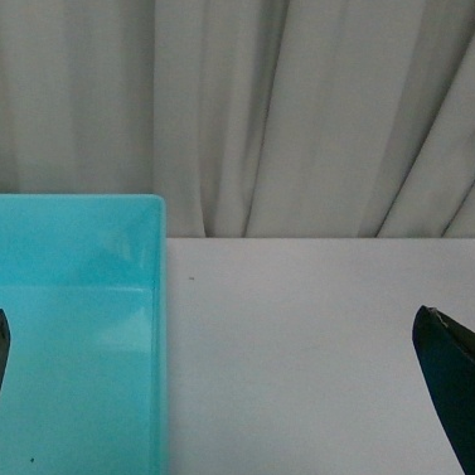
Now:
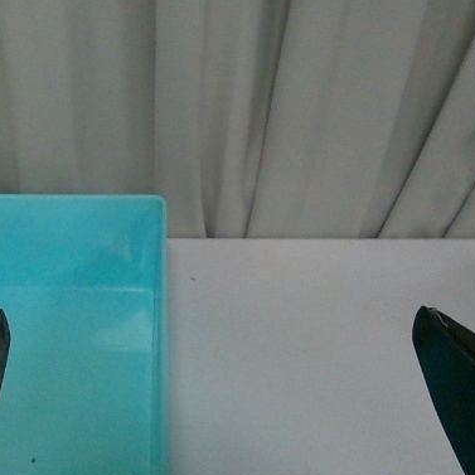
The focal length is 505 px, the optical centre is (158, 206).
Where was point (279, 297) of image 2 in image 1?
[278, 297]
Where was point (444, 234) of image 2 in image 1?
[443, 234]
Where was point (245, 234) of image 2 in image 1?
[244, 234]
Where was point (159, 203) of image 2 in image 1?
[158, 202]
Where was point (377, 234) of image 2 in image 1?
[376, 234]
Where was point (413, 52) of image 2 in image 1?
[412, 51]
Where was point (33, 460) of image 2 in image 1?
[32, 460]
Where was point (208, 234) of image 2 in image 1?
[207, 234]
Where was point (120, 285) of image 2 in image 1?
[119, 284]
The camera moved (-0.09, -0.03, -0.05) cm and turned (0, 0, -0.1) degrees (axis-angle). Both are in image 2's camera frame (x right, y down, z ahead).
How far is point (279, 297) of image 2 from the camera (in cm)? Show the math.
In image 1: (278, 297)
Lens distortion: small
Without the rotation = (278, 297) rotated by (0, 0, 0.1) degrees = (278, 297)
Shift in x = 278 - 279 = -1 px, too small to triangulate
Depth ≈ 49.2 cm
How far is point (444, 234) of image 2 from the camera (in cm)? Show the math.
In image 1: (443, 234)
Lens distortion: small
Without the rotation = (443, 234) rotated by (0, 0, 0.1) degrees = (443, 234)
Shift in x = 443 - 444 = -1 px, too small to triangulate
Depth ≈ 57.9 cm
